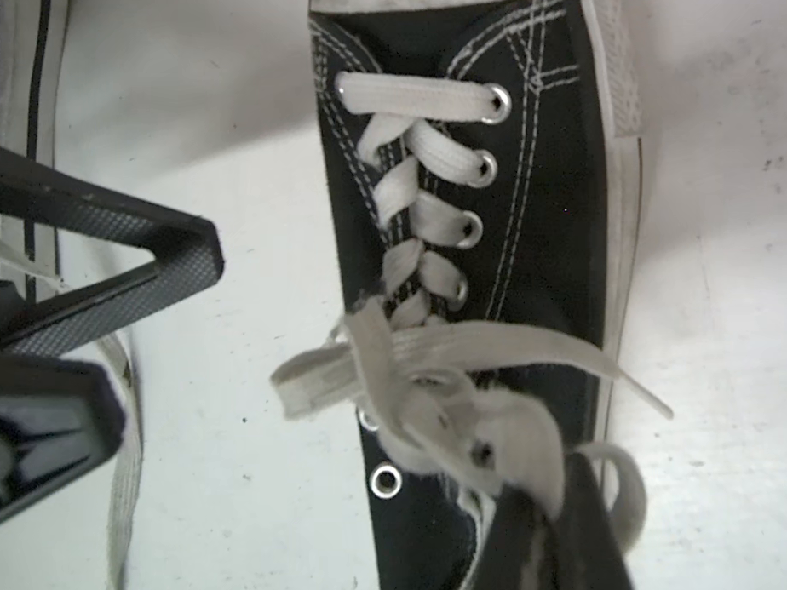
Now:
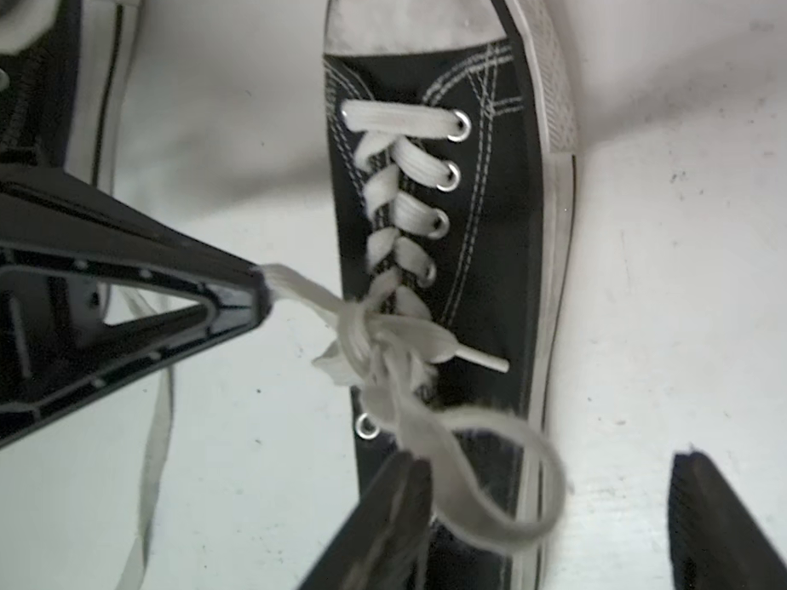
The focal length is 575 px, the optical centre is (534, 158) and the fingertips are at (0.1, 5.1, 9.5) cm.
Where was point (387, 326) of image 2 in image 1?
[412, 358]
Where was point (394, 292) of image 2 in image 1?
[423, 322]
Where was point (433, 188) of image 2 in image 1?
[462, 185]
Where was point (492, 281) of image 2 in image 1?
[540, 299]
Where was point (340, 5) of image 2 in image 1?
out of view
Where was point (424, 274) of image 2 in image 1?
[454, 295]
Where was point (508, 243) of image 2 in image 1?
[560, 252]
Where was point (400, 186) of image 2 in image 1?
[420, 184]
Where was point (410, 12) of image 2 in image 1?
out of view
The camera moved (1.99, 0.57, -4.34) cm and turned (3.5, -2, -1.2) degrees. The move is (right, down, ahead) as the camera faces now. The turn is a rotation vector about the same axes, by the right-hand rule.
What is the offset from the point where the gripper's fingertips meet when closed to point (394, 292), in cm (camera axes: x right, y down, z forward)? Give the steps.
Match in image 1: (423, 322)
Lens distortion: small
With the camera's turn undone = (423, 322) rotated by (-3.5, 2, 1.2) degrees = (438, 357)
Disparity in y = 357 − 292 = 65 px
Pixels from centre = 357 − 158 = 199 px
Depth = (focal length × move down − pixels from centre × move ahead) / disparity = (575 × 0.57 − 199 × (-4.34)) / 65 = (327.75 − (-863.66)) / 65 = 1191.41 / 65 = 18.3 cm
Right of the camera ≈ -4.5 cm
Down from the camera ≈ 4.0 cm
Offset = (right, down, depth) − fingertips = (-4.5, 4.0, 18.3) − (0.1, 5.1, 9.5) = (-4.6, -1.1, 8.8) cm
Between the fingers? no
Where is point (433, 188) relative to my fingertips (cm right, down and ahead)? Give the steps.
Match in image 1: (462, 185)
Lens distortion: small
With the camera's turn undone = (462, 185) rotated by (-3.5, 2, 1.2) degrees = (481, 219)
Disparity in x = 481 − 433 = 48 px
Pixels from centre = 481 − 534 = -53 px
Depth = (focal length × move right − pixels from centre × move ahead) / disparity = (575 × 1.99 − (-53) × (-4.34)) / 48 = (1144.25 − 230.02) / 48 = 914.23 / 48 = 19.0 cm
Right of the camera = (x − centre x) × depth / focal length = (433 − 534) × 19.0 / 575 = -3.3 cm
Down from the camera = (y − centre y) × depth / focal length = (188 − 158) × 19.0 / 575 = 1.0 cm
Offset = (right, down, depth) − fingertips = (-3.3, 1.0, 19.0) − (0.1, 5.1, 9.5) = (-3.4, -4.1, 9.5) cm
Between the fingers? no
